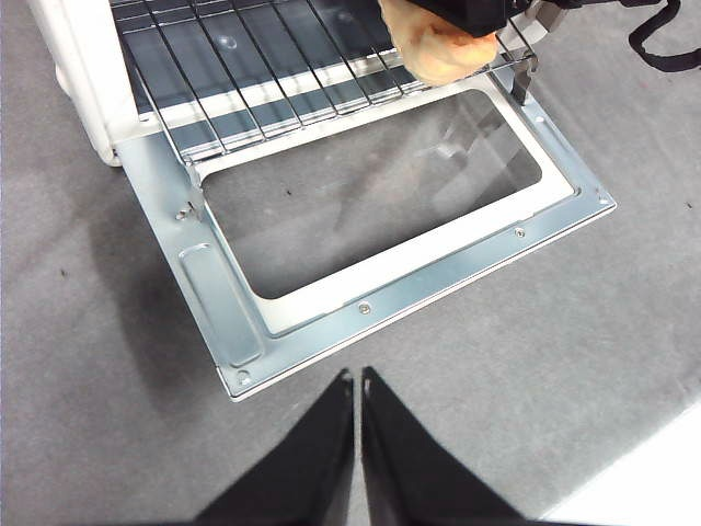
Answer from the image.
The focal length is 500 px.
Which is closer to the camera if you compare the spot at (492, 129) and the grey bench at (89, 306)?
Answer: grey bench at (89, 306)
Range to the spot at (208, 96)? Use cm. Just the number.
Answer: 30.4
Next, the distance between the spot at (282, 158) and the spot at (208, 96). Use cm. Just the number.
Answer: 7.1
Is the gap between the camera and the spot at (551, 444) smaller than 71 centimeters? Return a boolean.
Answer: True
